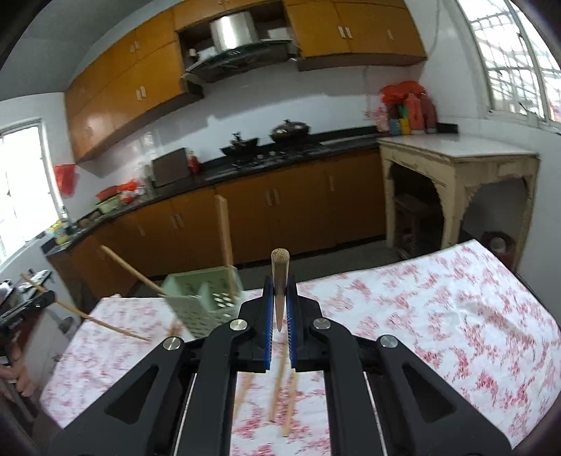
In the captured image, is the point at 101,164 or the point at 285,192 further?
the point at 101,164

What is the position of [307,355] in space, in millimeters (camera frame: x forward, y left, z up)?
(67, -10, -46)

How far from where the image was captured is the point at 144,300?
52.7 cm

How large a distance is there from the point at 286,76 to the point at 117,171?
208.8 centimetres

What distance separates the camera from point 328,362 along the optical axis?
0.066 m

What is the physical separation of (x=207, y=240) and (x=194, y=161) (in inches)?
30.99

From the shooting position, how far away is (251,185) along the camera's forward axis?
1423 mm

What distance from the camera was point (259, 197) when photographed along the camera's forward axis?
1.459 m

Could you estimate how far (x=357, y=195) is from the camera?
1.432 m

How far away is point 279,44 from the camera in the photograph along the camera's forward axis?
110.1cm

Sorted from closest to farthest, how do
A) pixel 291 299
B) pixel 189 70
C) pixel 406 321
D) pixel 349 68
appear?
pixel 291 299 < pixel 406 321 < pixel 189 70 < pixel 349 68

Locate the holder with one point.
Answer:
(203, 301)

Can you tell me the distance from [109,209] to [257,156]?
67.33 inches

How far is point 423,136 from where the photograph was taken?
1105 millimetres

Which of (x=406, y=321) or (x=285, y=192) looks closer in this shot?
(x=406, y=321)

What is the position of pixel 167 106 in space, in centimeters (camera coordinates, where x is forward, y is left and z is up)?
(145.7, 97.0, 104.7)

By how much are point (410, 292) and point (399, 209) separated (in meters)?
0.956

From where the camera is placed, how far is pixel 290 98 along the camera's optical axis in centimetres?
165.2
